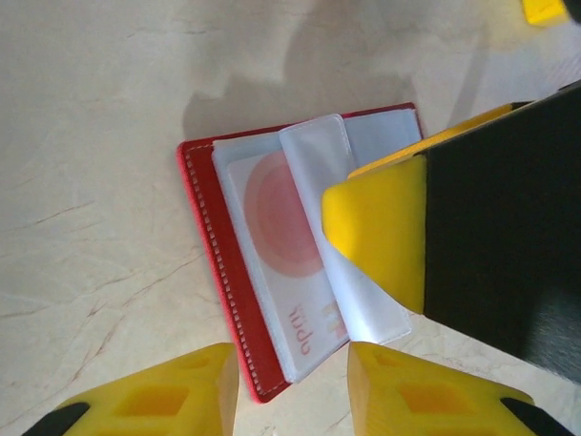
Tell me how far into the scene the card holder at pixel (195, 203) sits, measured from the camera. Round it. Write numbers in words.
thirteen centimetres
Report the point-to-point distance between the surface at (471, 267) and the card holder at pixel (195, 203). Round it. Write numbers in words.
nine centimetres
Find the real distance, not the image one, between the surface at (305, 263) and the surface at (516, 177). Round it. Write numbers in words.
ten centimetres
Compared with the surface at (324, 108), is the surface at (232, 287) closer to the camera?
yes
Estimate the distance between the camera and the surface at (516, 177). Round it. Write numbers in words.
seven centimetres
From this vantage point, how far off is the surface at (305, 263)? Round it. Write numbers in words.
fifteen centimetres
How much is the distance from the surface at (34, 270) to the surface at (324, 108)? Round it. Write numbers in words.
fourteen centimetres
